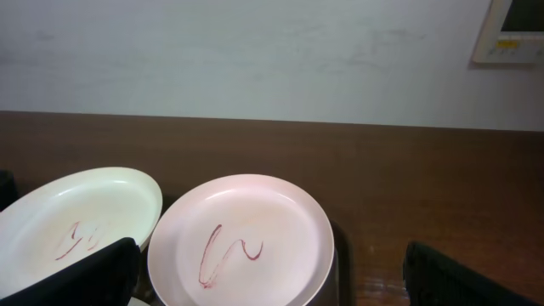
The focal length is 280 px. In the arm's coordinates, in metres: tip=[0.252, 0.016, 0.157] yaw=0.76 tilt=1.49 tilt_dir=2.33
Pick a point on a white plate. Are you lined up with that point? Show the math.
White plate: at (242, 243)
Where the gripper would land if lowered straight down: below the picture
Offset right in the picture ≈ -0.029 m
Offset up in the picture ≈ 0.142 m
Picture right, in the arm's axes = (cos(yaw), sin(yaw)) = (cos(0.76), sin(0.76)) = (0.725, 0.689)
Picture up, in the arm's axes = (-sin(yaw), cos(yaw)) = (-0.689, 0.725)
Move = offset right × picture right + offset up × picture up = -0.029 × (0.725, 0.689) + 0.142 × (-0.689, 0.725) = (-0.119, 0.083) m
New position = tip + move = (0.252, 0.016) + (-0.119, 0.083) = (0.133, 0.099) m
Length of the move = √((-0.119)² + 0.083²) = 0.145 m
Lined up (within 0.02 m)? 0.145 ≥ 0.02, so no
